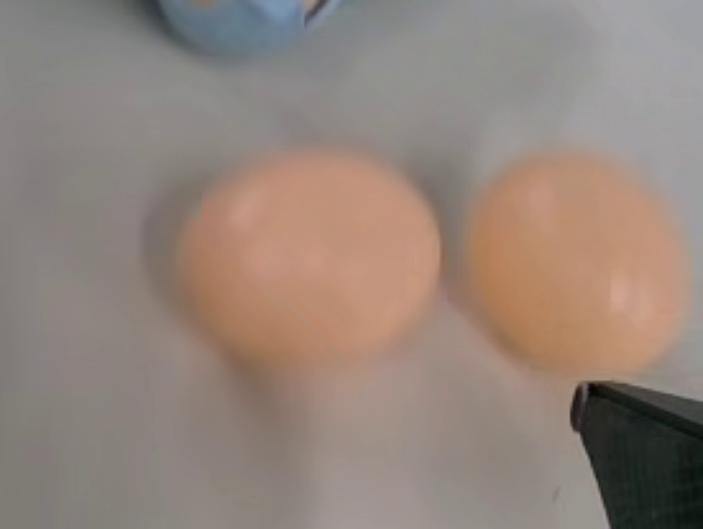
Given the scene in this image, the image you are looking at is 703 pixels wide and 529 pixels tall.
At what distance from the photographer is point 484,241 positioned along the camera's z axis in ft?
0.750

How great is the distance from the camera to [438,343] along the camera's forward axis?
22.6 centimetres

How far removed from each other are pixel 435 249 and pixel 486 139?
0.084 meters

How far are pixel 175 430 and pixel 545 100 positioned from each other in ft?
0.582

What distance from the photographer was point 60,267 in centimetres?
20.0

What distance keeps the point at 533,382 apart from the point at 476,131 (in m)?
0.090

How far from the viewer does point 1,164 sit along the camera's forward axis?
0.214m

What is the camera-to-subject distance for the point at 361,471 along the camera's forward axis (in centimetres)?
19.4

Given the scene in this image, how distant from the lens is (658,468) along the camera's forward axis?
0.092 m

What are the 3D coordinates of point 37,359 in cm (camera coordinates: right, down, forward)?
(-5.9, 1.7, 18.3)

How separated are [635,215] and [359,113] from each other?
0.273 ft

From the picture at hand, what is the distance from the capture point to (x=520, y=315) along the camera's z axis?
0.741 ft

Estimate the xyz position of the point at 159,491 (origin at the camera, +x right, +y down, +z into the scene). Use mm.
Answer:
(-34, 40, 174)

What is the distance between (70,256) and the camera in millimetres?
204

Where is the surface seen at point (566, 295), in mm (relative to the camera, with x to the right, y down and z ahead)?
(44, 7, 221)

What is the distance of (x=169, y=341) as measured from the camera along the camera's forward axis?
19.8 centimetres

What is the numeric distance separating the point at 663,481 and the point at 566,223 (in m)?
0.135
